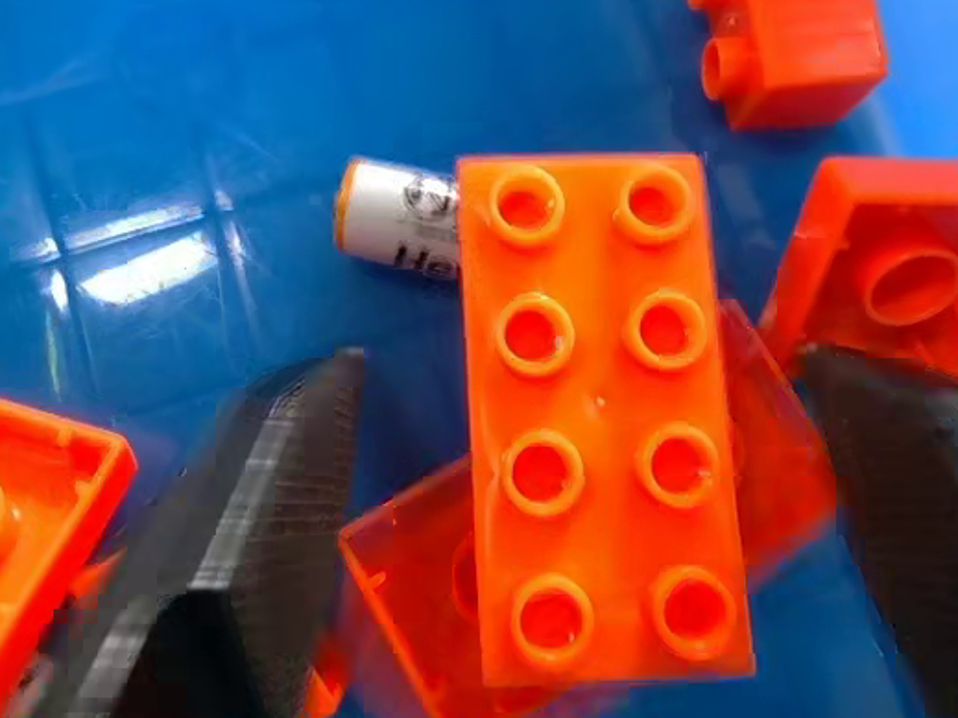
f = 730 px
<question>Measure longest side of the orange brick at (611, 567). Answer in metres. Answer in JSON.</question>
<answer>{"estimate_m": 0.057}</answer>
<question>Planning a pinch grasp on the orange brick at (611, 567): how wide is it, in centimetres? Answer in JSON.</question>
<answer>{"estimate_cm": 2.8}</answer>
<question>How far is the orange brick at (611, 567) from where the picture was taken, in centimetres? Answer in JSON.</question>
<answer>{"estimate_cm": 7.7}</answer>
